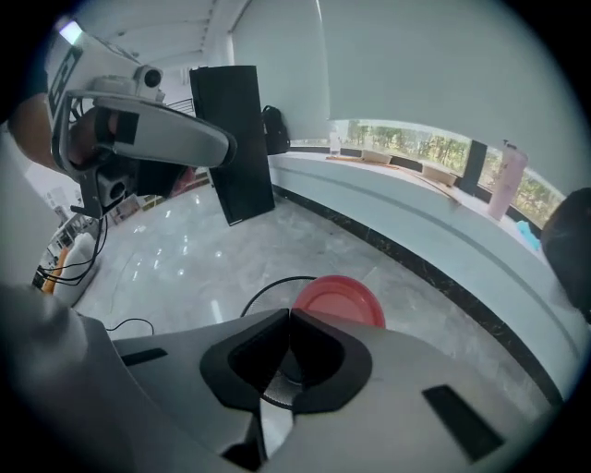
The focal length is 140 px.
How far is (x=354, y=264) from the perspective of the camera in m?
0.63

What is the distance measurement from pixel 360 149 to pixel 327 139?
278 millimetres

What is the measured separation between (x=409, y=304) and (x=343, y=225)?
0.56 m

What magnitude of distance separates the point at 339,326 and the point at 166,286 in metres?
0.91

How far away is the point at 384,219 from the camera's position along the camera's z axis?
580mm

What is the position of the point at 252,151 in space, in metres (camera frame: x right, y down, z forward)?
(-0.278, -0.633, 0.864)

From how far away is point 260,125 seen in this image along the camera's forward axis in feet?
2.65

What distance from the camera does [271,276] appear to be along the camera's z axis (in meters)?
0.62

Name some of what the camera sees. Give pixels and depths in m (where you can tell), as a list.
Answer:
- red disc (337, 297): 0.126 m
- tall black board (239, 137): 0.775 m
- bin (268, 285)

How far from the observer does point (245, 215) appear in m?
1.03

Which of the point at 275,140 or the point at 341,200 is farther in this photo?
the point at 275,140

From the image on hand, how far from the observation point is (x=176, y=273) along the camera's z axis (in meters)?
0.66

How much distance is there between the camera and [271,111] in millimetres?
1031

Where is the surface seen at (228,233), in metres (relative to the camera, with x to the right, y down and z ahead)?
(-0.446, -0.055, 0.930)

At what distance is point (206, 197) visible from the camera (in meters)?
1.66

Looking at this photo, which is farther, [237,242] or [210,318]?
[237,242]

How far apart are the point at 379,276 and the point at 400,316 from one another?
0.19m

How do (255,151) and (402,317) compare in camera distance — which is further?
(255,151)
